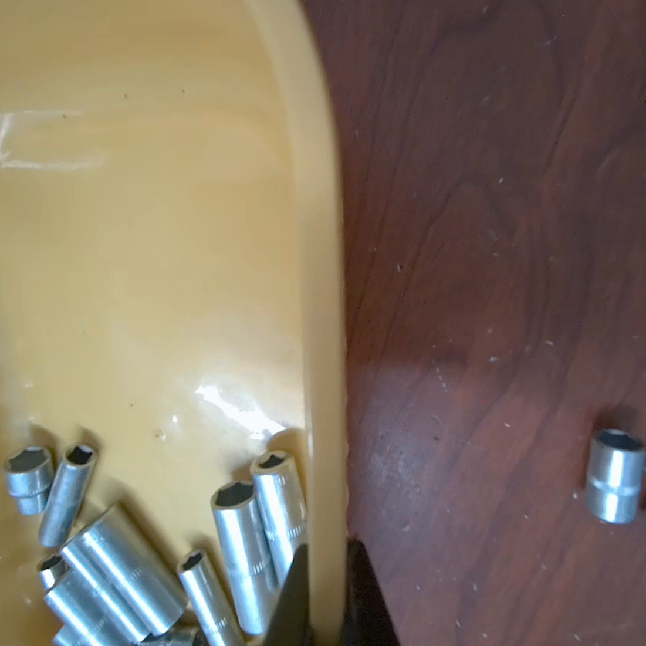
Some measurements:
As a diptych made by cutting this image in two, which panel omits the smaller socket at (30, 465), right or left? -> Right.
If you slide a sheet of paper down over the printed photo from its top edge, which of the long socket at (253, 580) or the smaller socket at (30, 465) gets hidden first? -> The smaller socket.
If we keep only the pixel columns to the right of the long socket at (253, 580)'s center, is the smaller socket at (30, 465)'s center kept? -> No.
